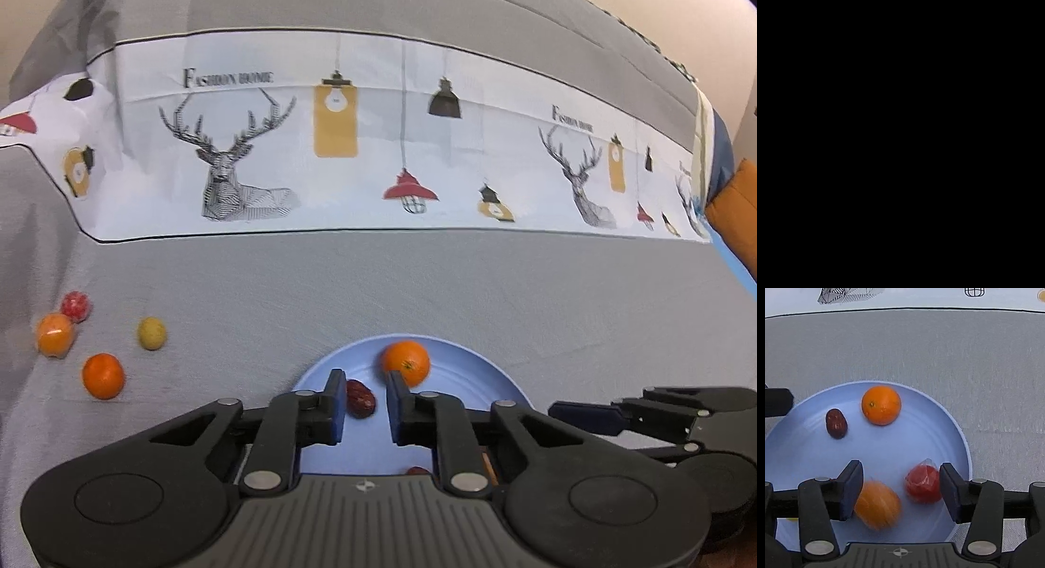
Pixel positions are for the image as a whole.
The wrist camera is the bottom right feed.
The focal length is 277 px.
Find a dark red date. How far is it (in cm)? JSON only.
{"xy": [836, 423], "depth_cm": 25.9}
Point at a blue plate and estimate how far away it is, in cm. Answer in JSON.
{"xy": [955, 429], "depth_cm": 23.3}
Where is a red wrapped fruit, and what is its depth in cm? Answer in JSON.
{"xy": [922, 484], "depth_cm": 20.6}
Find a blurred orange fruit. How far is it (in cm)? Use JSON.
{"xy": [877, 506], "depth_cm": 19.7}
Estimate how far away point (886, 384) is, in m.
0.277
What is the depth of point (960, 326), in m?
0.360
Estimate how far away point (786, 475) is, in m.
0.248
